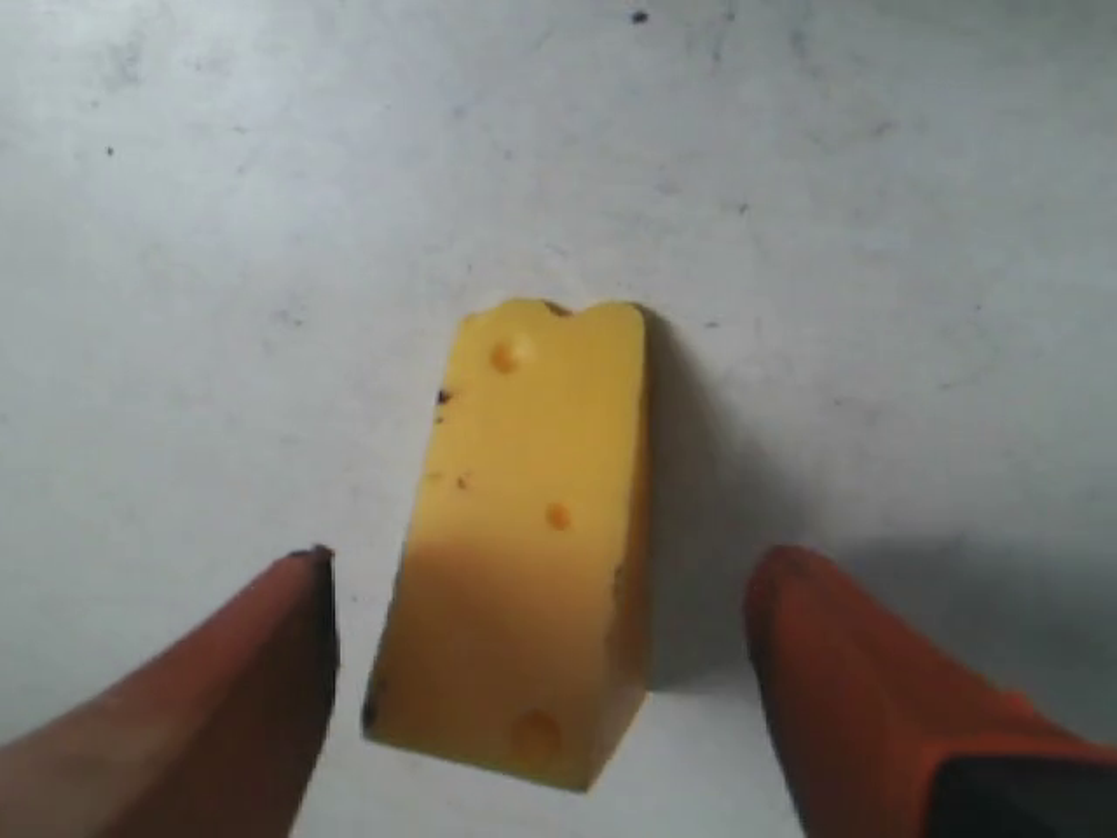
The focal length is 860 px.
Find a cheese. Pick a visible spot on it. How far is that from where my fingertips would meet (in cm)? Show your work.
Where the fingertips would meet: pixel (551, 610), depth ≈ 12.0 cm
Cheese: pixel (510, 667), depth ≈ 11.2 cm
Forward = object depth - fingertip depth = 11.2 - 12.0 = -0.8 cm
Right of the fingertips ≈ -0.5 cm
Down from the fingertips ≈ 0.5 cm
Distance = √(forward² + right² + down²) = √((-0.8)² + (-0.5)² + 0.5²) = 1.1 cm
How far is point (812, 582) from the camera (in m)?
0.104
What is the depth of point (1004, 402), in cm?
12.9
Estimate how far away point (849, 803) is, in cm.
9.0
